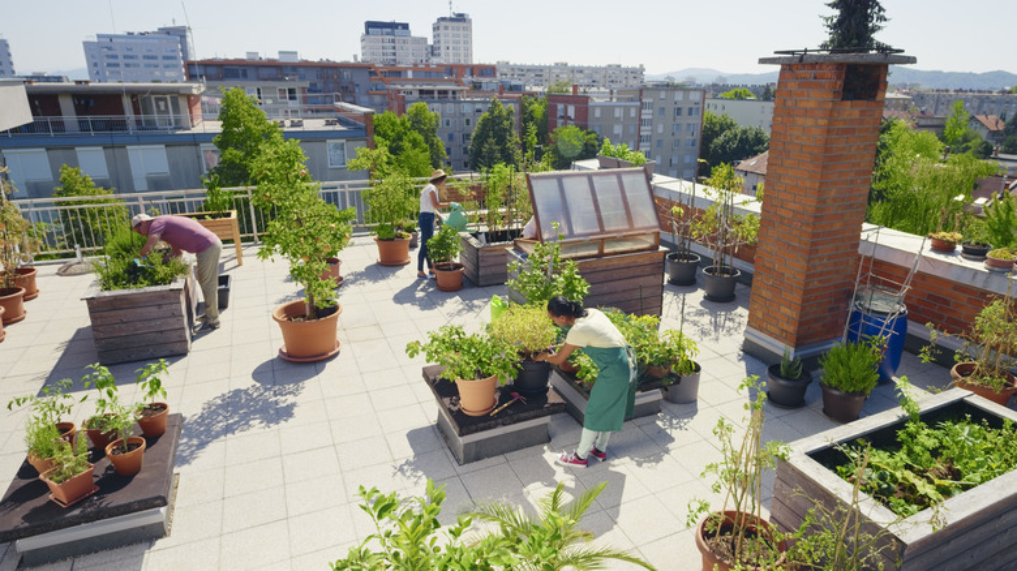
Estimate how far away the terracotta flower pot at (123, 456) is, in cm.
403.5
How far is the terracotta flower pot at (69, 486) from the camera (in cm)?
377.3
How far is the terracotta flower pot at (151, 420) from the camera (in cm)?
445.7
